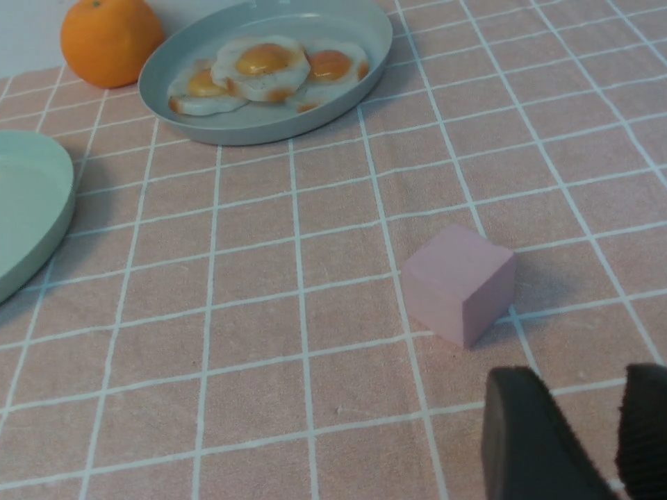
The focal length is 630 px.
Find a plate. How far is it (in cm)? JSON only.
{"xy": [360, 26], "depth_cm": 49.0}
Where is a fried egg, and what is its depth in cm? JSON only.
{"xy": [261, 67], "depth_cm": 44.3}
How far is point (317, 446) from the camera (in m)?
0.26
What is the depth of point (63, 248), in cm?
37.7
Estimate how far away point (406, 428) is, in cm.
25.5
